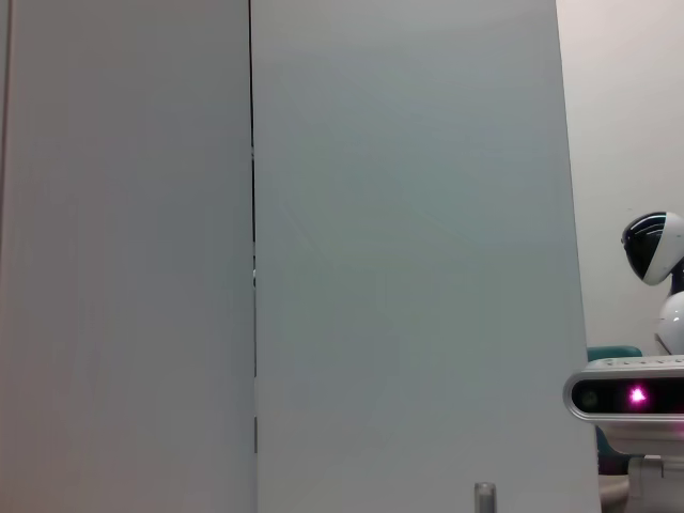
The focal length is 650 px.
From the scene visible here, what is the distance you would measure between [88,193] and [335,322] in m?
0.343

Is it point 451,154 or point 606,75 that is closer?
point 451,154

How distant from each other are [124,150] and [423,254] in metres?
0.356

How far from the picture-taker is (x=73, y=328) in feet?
1.767

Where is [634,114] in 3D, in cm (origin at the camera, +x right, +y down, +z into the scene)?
(108.9, -52.6, 239.1)

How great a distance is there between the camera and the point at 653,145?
2.352 m

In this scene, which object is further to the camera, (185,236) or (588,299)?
(588,299)

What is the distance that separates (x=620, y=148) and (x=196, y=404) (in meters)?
2.145

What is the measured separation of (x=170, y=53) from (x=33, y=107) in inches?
8.90

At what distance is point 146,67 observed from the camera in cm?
67.1

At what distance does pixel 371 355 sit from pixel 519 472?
20.7 centimetres

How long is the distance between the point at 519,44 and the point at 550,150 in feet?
0.442

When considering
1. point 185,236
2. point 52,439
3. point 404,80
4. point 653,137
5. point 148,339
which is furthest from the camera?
point 653,137

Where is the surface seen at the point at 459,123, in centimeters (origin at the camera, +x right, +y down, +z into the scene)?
(14.9, -16.3, 78.3)

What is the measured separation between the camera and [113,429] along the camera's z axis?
0.575 metres

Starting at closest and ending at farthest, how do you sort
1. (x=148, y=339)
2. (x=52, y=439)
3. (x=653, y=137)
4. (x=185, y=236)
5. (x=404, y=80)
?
(x=52, y=439), (x=148, y=339), (x=185, y=236), (x=404, y=80), (x=653, y=137)

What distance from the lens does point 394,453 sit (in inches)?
29.69

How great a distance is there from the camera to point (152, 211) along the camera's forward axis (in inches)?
25.82

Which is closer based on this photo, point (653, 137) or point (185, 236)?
point (185, 236)

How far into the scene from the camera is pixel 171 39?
0.719m

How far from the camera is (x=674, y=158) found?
7.614 feet

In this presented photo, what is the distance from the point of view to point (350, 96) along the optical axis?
2.746 ft

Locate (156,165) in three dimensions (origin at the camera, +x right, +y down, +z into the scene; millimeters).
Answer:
(-182, -97, 669)
